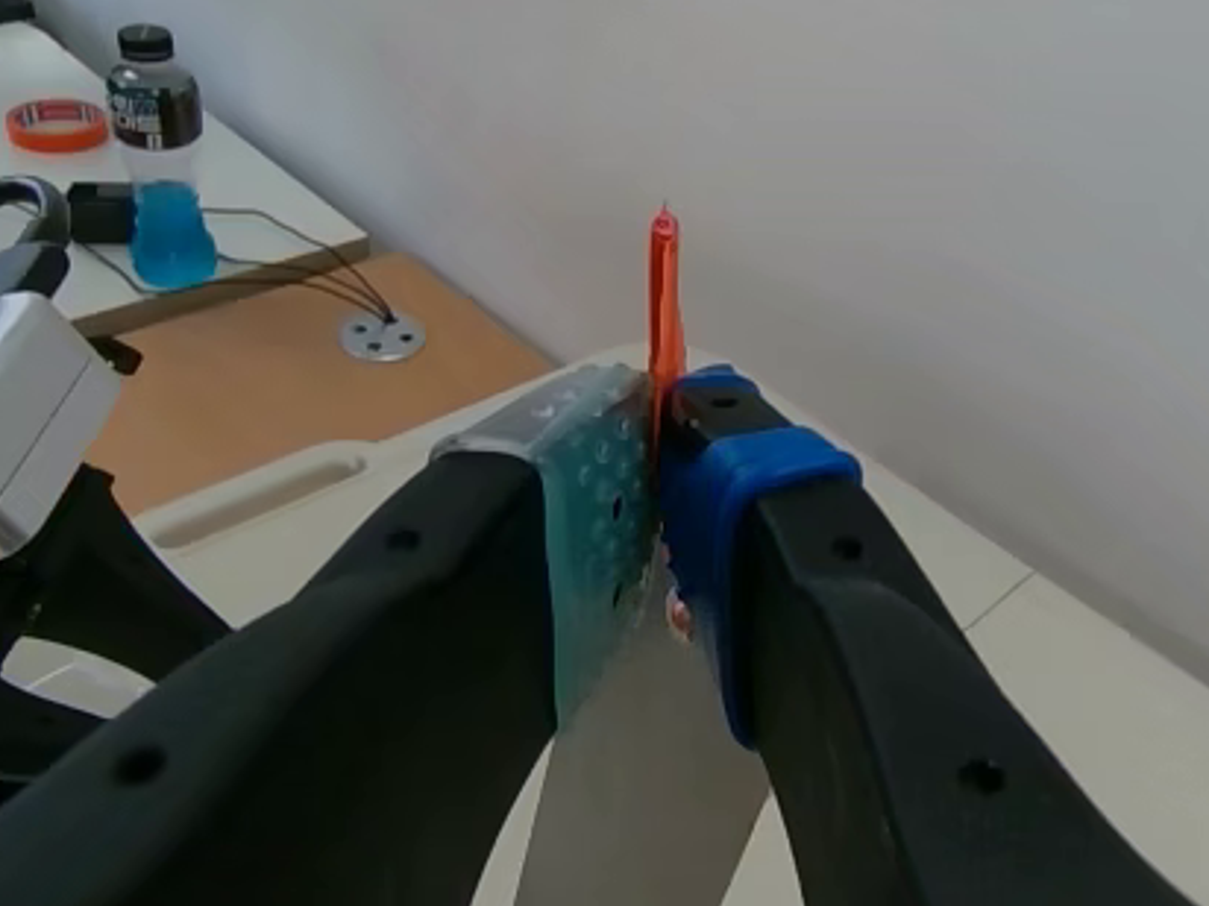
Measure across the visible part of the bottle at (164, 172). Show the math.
Real span ≈ 22.8 cm
Opposite edges: (143, 23), (181, 285)
Span in pixels = √((181 - 143)² + (285 - 23)²) = 265 px
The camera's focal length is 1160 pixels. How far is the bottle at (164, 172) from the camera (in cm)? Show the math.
Distance from the camera = focal length × real span / span in pixels = 1160 × 22.8 / 265 = 99.8 cm
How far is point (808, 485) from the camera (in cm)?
10.3
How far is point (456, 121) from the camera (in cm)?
102.3
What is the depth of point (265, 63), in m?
1.203
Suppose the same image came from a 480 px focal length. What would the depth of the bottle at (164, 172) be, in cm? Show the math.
Distance from the camera = focal length × real span / span in pixels = 480 × 22.8 / 265 = 41.3 cm
